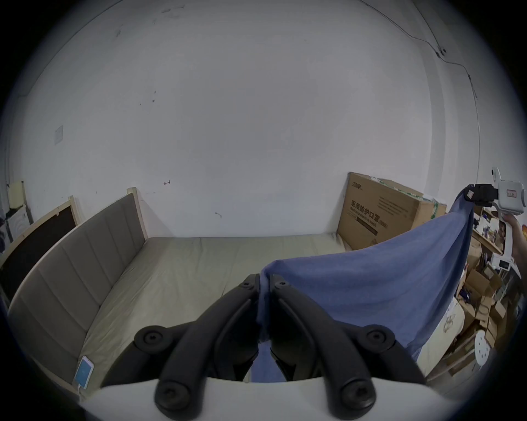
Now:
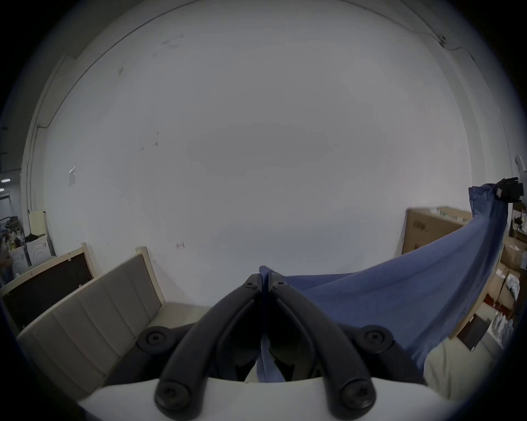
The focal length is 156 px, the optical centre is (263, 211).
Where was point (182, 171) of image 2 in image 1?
[175, 125]
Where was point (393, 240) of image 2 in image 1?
[335, 195]
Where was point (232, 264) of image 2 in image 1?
[207, 198]
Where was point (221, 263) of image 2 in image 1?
[199, 197]
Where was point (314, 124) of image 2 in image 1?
[280, 100]
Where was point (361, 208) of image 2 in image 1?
[308, 164]
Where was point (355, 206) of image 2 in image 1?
[303, 163]
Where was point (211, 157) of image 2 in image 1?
[199, 116]
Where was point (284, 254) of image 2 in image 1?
[247, 192]
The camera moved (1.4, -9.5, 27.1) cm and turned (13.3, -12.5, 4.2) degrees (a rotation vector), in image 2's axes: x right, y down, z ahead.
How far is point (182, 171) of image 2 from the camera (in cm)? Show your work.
Match in image 1: (175, 125)
Lens distortion: too large to triangulate
Depth by eye ≈ 66.3 cm
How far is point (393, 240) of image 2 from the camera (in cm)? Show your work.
Match in image 1: (335, 195)
Lens distortion: too large to triangulate
Depth by eye ≈ 67.9 cm
